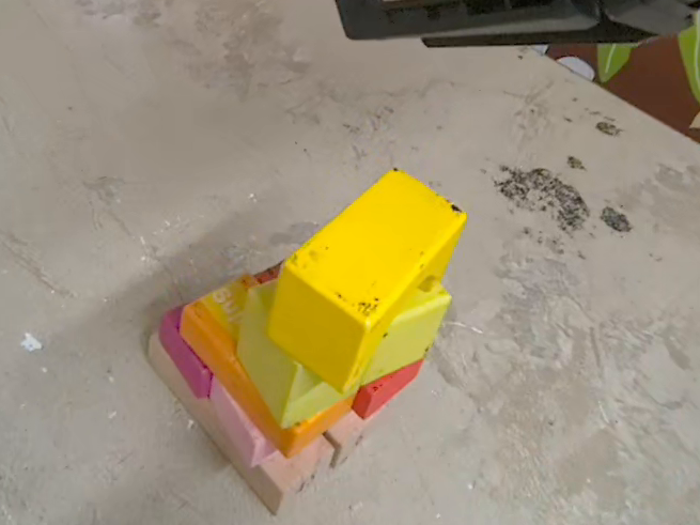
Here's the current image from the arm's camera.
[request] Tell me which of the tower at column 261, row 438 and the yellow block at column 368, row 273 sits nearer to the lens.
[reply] The yellow block.
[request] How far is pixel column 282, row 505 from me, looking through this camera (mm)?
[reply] 255 mm.
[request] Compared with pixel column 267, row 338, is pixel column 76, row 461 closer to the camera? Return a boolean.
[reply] False
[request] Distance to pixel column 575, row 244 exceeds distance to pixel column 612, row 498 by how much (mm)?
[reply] 101 mm.
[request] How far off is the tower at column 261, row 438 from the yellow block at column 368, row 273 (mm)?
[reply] 75 mm.
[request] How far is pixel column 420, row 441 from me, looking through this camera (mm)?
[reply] 286 mm.
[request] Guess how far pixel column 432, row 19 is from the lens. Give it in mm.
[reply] 191 mm.
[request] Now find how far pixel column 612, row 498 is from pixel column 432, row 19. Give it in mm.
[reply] 195 mm.
